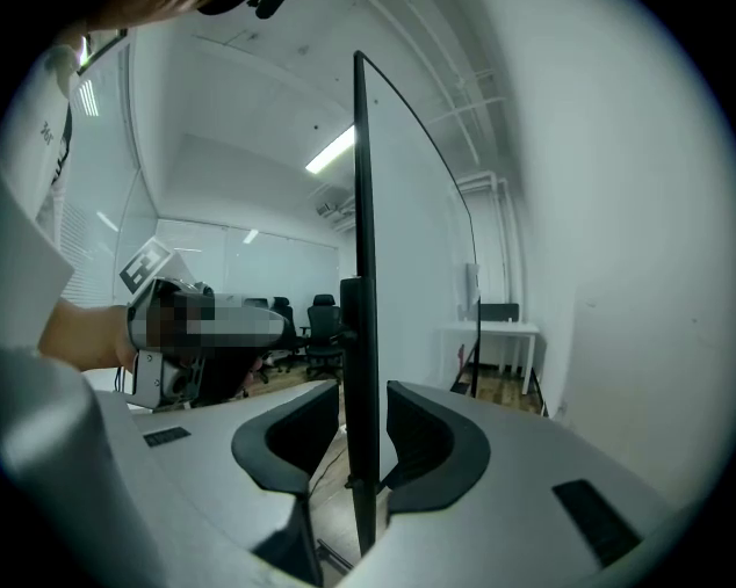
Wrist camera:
the spot at (517, 345) z-depth (m)	1.89
3D dist the spot at (309, 269) to the spot at (517, 345) (m)	3.71
farther item, the spot at (253, 204) vs the spot at (483, 325)	spot at (253, 204)
